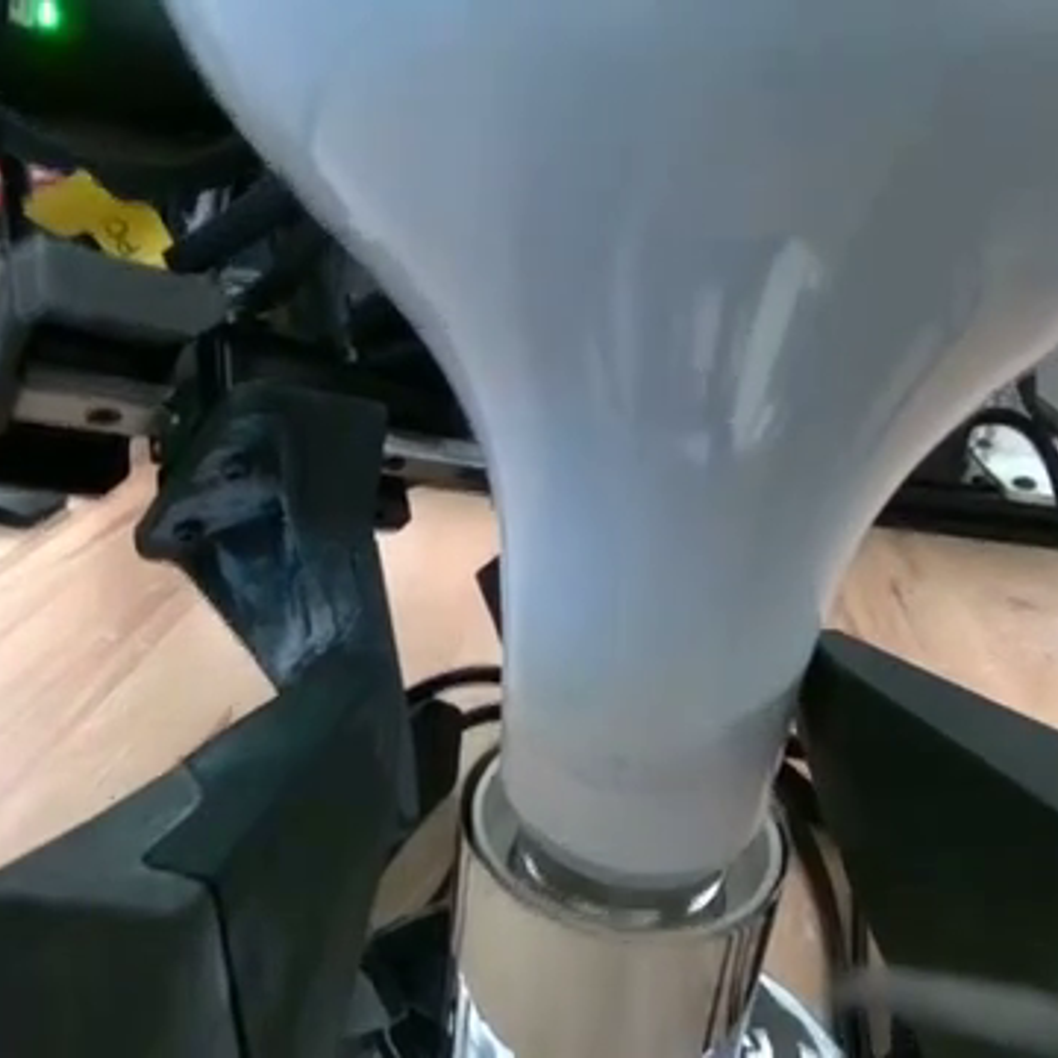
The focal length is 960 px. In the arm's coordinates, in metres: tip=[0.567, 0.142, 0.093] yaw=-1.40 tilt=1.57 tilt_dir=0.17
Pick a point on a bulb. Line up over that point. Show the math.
Bulb: pixel (733, 224)
Going straight down, the gripper lands: below the image
Offset right in the image ≈ -0.002 m
Offset up in the image ≈ -0.034 m (measured in the arm's xy plane; from this camera angle, the point appears above the landing spot)
Image right, in the arm's axes = (cos(yaw), sin(yaw)) = (cos(-1.40), sin(-1.40)) = (0.170, -0.985)
Image up, in the arm's axes = (-sin(yaw), cos(yaw)) = (0.985, 0.170)
Move = offset right · image right + offset up · image up = -0.002 · (0.170, -0.985) + (-0.034) · (0.985, 0.170) = (-0.034, -0.004) m
Target = tip + move = (0.567, 0.142) + (-0.034, -0.004) = (0.533, 0.138) m
Distance to move = √((-0.034)² + (-0.004)²) = 0.034 m
Lined up before the move (within 0.02 m)? 0.034 ≥ 0.02, so no
